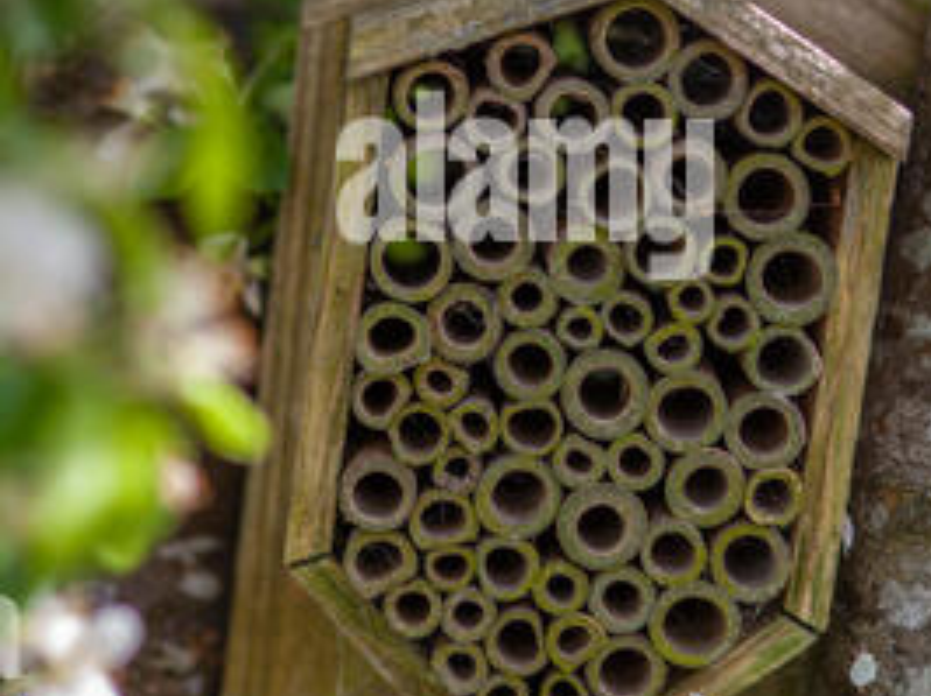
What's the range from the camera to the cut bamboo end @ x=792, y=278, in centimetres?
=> 66.7 centimeters
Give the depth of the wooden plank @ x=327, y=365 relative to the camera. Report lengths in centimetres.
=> 65.9 centimeters
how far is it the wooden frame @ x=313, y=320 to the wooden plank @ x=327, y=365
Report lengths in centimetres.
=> 5.8 centimeters
